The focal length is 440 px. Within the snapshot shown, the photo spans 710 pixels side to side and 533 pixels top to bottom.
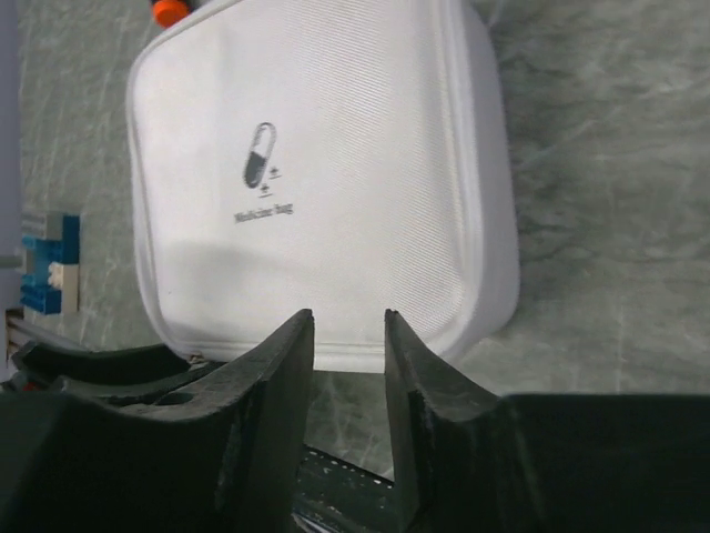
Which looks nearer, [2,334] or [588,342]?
[588,342]

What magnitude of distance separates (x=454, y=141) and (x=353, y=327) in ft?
0.35

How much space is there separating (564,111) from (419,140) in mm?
108

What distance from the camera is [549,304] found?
26.5 centimetres

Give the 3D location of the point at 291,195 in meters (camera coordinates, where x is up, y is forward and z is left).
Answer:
(0.039, 0.247, 0.041)

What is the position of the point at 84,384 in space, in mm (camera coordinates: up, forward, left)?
(-79, 284, 183)

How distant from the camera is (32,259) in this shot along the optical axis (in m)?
0.56

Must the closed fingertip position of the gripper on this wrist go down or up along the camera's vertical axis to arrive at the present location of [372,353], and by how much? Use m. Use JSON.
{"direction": "down", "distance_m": 0.029}

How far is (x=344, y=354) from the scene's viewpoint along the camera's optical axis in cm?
24.1

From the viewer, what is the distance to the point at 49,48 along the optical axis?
56.5cm

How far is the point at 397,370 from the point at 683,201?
0.22 meters

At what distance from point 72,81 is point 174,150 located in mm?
375

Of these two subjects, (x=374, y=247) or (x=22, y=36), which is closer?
(x=374, y=247)

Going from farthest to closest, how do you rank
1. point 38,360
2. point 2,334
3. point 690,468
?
point 2,334
point 38,360
point 690,468

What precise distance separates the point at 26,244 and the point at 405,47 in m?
0.58

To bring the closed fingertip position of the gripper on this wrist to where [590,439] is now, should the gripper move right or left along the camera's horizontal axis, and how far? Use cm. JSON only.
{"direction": "right", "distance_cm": 2.2}

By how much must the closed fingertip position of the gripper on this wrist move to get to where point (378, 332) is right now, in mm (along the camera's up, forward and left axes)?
(-17, 76, -13)

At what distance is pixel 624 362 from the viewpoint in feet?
0.81

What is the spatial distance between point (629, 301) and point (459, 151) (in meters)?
0.14

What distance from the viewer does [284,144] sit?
0.810 feet

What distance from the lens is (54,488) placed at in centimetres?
3.2

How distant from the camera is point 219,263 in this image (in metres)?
0.28

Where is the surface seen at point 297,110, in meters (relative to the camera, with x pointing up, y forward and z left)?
(0.085, 0.239, 0.036)

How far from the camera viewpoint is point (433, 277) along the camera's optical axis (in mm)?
206

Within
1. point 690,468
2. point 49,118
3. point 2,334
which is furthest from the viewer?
point 2,334

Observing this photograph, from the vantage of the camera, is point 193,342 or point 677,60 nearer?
point 677,60

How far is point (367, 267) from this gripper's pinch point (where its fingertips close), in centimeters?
7.7
